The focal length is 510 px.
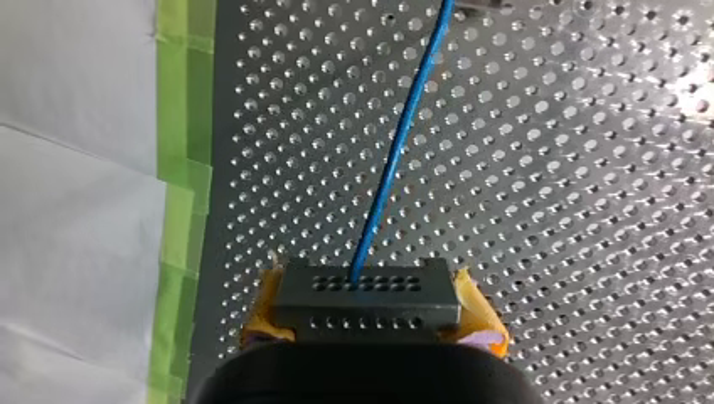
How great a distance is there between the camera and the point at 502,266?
1.341 ft

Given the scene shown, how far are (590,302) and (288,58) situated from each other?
0.998ft

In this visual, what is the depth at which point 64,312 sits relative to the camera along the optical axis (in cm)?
55.0

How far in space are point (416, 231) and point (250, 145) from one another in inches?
6.14

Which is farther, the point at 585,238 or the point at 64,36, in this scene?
the point at 64,36

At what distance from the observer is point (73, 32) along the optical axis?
429 millimetres

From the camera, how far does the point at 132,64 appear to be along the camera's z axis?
424 mm

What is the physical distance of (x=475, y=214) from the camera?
0.400m

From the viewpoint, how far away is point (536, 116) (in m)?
0.366

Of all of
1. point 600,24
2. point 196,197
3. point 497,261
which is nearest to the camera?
point 600,24

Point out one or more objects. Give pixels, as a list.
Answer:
- connector (367,295)

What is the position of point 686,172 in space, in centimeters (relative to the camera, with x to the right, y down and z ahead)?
(22.9, -3.1, 35.7)

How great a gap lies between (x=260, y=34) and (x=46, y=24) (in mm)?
196

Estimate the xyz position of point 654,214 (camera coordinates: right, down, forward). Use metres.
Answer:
(0.215, -0.001, 0.372)

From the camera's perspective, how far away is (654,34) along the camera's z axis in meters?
0.334

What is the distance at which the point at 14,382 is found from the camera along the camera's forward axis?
2.020 ft

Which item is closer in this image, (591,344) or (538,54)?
(538,54)

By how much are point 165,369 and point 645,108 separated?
19.41 inches
